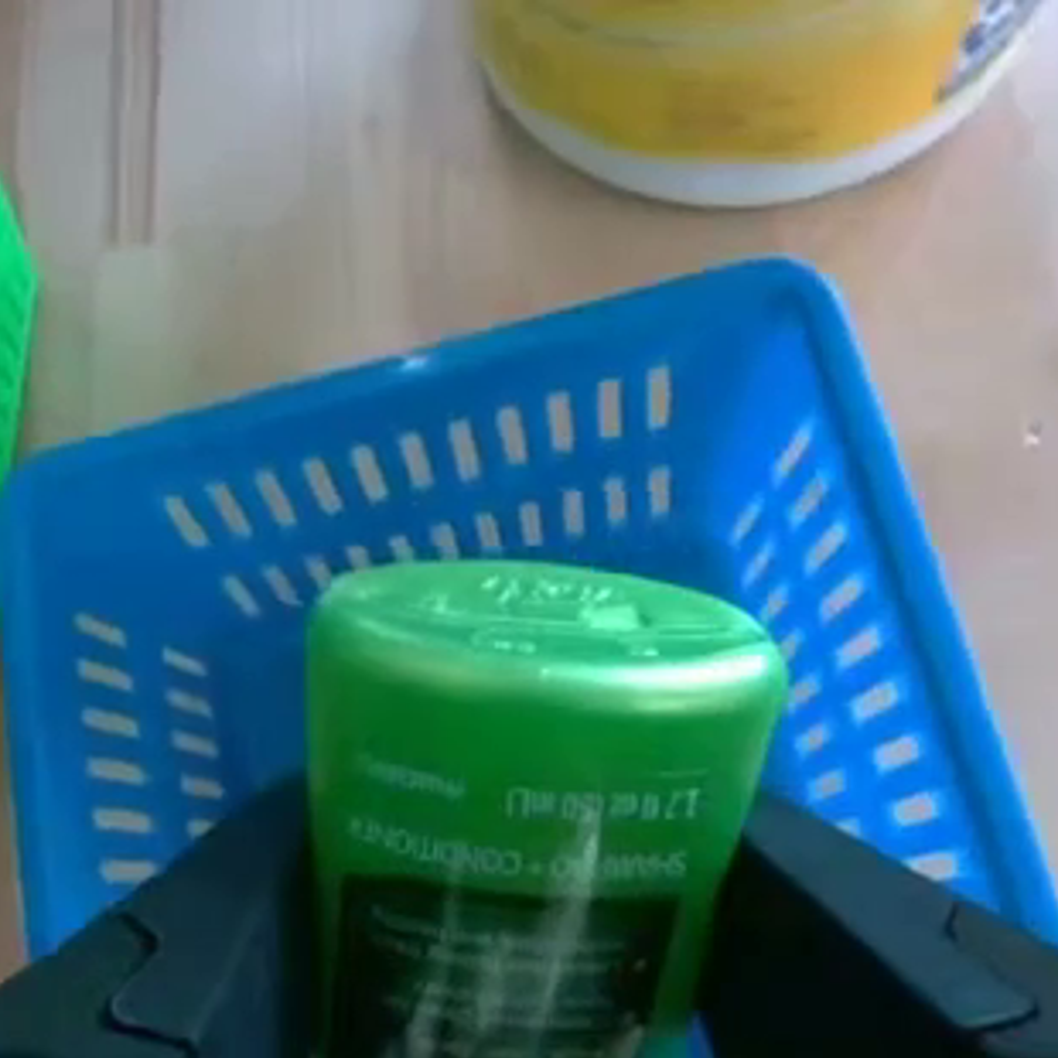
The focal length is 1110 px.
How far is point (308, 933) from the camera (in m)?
0.09
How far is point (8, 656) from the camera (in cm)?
14.7
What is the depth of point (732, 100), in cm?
17.9
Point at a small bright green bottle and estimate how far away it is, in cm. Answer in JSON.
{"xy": [547, 697], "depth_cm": 7.7}
